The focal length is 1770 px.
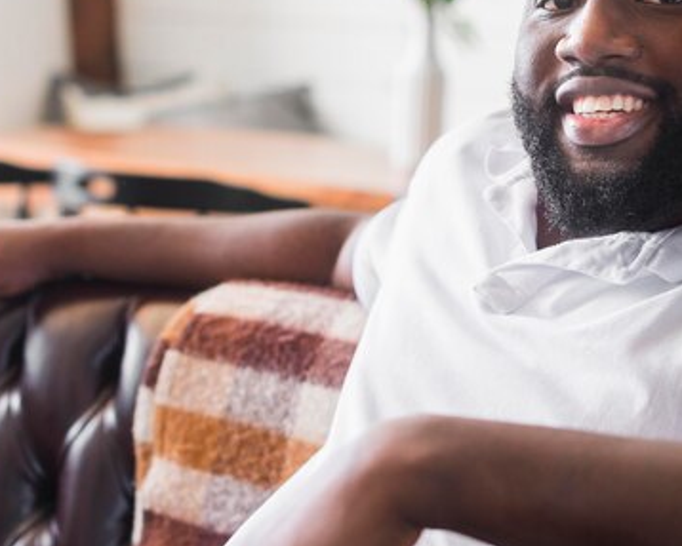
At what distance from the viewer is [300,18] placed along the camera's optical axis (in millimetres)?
4565

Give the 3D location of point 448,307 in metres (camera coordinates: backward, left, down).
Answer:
(-1.50, -0.09, 0.03)

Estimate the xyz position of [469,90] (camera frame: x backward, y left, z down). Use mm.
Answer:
(-4161, -302, -430)

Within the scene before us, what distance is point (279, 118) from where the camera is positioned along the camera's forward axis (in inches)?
177

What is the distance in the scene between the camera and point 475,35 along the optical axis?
13.4 ft

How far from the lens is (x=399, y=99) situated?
363 centimetres

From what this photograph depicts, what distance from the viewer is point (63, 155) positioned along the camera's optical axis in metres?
4.11

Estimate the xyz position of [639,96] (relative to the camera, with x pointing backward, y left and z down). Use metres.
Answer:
(-1.42, -0.24, -0.14)

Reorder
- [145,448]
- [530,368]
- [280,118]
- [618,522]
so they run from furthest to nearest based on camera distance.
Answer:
[280,118] → [145,448] → [530,368] → [618,522]

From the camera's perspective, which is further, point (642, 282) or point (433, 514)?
point (642, 282)

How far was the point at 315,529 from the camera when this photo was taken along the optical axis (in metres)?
1.11

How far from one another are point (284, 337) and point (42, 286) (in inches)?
13.8

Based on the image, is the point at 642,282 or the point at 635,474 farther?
the point at 642,282

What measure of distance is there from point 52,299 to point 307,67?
106 inches

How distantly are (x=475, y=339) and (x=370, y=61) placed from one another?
120 inches

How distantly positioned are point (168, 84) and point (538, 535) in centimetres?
379

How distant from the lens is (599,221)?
4.79ft

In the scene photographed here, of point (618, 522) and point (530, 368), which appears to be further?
point (530, 368)

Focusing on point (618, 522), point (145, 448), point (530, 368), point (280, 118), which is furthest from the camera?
point (280, 118)

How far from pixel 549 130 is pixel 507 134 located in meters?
0.23

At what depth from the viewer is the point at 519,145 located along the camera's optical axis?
1702 millimetres

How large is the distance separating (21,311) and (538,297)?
74 centimetres

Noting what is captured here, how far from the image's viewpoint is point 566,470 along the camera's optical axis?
3.54ft
